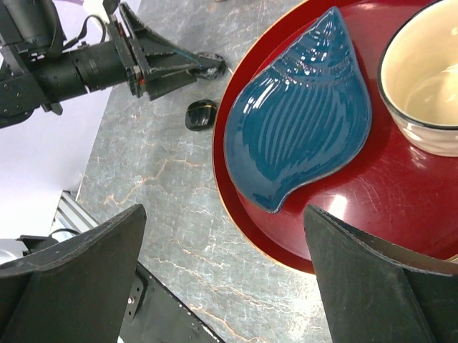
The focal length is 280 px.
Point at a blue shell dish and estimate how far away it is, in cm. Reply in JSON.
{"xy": [300, 107], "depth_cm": 29.2}
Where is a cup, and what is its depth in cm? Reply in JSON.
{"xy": [422, 86], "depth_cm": 23.3}
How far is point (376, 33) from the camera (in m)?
0.28
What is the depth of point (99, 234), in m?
0.10
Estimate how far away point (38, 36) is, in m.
0.31
